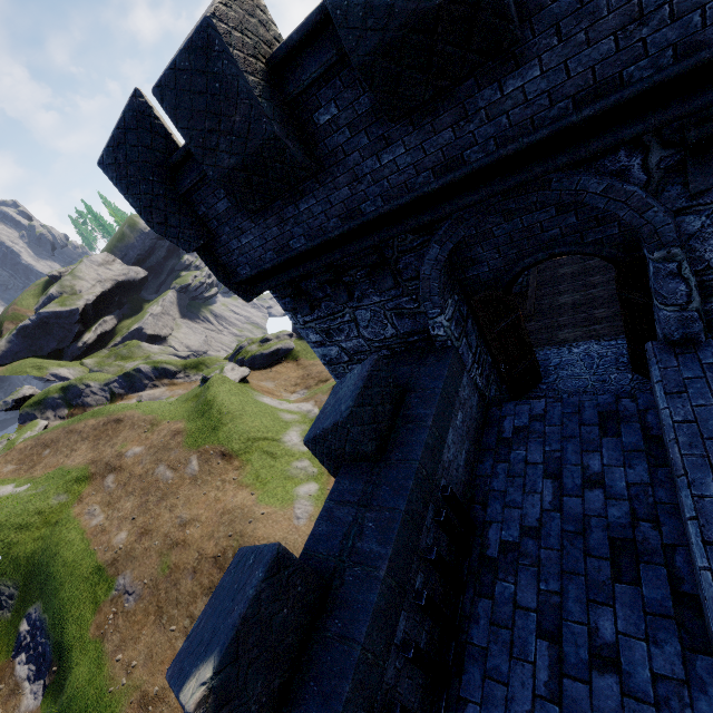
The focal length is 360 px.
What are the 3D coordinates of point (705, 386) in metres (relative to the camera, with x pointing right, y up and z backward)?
(4.21, -0.36, -4.30)

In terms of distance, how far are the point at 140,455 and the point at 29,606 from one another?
1091cm

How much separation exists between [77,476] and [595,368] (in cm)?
3789

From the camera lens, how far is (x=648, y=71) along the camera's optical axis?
3133 millimetres

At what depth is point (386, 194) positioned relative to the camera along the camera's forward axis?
474 centimetres

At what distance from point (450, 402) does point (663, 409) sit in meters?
2.68

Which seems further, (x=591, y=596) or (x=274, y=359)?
(x=274, y=359)

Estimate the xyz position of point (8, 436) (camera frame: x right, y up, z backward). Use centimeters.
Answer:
(-3741, -856, -3831)

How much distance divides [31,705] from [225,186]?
30502 millimetres

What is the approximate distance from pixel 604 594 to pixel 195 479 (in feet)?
88.3

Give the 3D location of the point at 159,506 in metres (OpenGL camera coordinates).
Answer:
(-13.69, -10.43, -24.81)

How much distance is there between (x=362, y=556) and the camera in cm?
414

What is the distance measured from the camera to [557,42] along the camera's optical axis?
3.23m

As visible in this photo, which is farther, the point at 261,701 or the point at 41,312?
the point at 41,312

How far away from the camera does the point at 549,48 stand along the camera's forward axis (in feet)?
10.7

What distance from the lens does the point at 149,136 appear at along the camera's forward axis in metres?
5.65

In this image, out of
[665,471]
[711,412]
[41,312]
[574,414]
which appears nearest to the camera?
[711,412]

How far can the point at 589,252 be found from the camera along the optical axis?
552 cm

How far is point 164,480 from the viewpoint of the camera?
26.5m

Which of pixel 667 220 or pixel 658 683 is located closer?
pixel 658 683

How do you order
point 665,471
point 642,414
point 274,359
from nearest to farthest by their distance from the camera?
point 665,471 → point 642,414 → point 274,359

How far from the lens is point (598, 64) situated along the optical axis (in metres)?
3.22

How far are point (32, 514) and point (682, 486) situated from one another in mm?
38540
